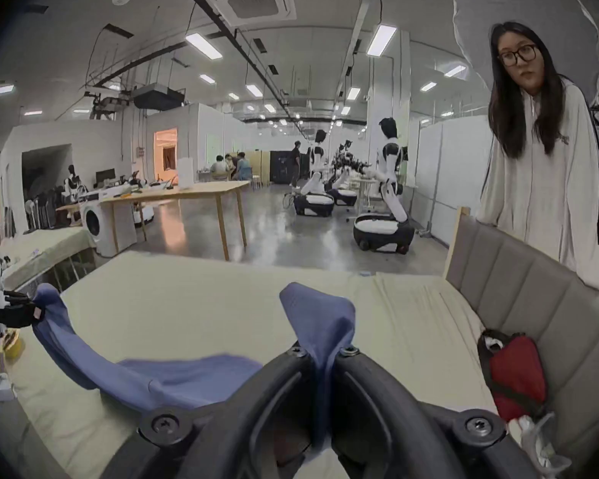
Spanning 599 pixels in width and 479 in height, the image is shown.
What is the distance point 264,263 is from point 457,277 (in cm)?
175.2

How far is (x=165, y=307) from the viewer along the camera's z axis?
2.365 feet

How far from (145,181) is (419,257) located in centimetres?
461.8

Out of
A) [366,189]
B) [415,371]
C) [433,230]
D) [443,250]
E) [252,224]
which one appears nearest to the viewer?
[415,371]

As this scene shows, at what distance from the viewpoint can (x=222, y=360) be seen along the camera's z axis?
49.7cm

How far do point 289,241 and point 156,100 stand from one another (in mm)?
6399

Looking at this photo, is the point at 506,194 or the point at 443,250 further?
the point at 443,250

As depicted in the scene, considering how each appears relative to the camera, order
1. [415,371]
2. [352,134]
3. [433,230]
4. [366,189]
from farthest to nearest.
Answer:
[352,134]
[366,189]
[433,230]
[415,371]

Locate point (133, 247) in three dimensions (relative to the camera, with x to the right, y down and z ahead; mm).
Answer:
(-2348, 88, 2487)

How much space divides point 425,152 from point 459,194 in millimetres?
1191

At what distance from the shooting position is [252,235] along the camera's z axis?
2985 mm

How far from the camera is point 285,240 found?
9.238 ft

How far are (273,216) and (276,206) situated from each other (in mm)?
801

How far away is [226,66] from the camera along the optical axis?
17.821 feet

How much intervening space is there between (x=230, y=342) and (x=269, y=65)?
8703 mm

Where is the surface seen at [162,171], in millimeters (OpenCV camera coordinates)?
(-4966, -2418, 6605)

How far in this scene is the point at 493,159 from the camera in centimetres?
52.7

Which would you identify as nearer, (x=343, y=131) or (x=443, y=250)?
(x=443, y=250)

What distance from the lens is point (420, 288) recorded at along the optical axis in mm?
846

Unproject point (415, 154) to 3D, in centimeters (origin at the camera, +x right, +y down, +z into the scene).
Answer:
(208.8, -159.2, 341.2)

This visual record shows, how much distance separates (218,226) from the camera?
11.268ft

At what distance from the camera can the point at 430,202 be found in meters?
2.900
